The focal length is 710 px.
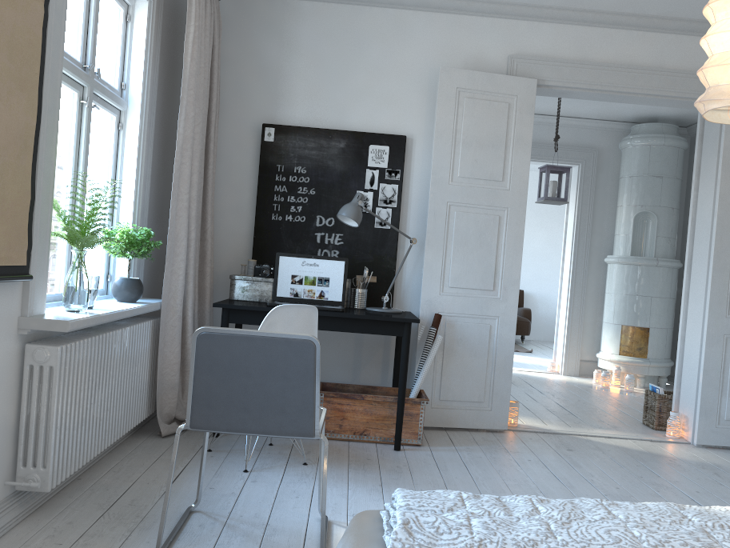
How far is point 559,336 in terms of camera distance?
7980 mm

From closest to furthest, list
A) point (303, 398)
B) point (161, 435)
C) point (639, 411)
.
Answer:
point (303, 398) → point (161, 435) → point (639, 411)

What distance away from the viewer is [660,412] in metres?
5.19

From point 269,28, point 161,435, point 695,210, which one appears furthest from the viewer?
point 695,210

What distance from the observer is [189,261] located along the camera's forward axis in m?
4.00

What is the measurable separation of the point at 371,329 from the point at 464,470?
0.92 m

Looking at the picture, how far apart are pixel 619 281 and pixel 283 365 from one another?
19.0 ft

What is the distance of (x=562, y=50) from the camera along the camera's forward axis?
474 centimetres

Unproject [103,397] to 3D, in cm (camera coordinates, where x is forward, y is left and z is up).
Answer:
(314, 116, -54)

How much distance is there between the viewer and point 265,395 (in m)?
2.38

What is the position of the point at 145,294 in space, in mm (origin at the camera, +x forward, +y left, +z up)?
(4166, 1290, -117)

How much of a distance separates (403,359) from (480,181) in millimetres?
1360

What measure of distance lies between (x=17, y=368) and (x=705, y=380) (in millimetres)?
4137

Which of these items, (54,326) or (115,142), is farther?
(115,142)

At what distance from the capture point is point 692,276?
4.98 meters

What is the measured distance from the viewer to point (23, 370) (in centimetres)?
261

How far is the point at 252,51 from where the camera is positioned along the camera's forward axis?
4.70 m

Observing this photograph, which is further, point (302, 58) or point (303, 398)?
point (302, 58)

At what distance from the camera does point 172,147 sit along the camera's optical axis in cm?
451

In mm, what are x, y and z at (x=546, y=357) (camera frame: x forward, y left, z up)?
(9496, -2437, -1117)

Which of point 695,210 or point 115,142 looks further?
point 695,210

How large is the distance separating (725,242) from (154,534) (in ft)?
13.1

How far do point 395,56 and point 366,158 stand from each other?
72cm
